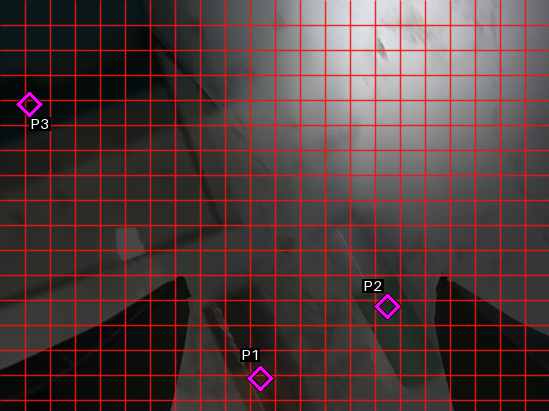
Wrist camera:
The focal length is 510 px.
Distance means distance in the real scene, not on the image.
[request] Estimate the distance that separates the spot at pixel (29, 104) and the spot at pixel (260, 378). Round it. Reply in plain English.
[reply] The vector from the spot at pixel (29, 104) to the spot at pixel (260, 378) has a length of 0.21 meters.
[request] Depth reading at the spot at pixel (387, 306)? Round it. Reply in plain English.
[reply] The spot at pixel (387, 306) has a depth from the camera of 0.32 meters.
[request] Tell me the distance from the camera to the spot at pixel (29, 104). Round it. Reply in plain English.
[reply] The camera is separated from the spot at pixel (29, 104) by 0.29 meters.
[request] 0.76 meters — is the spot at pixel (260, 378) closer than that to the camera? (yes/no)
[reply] Yes
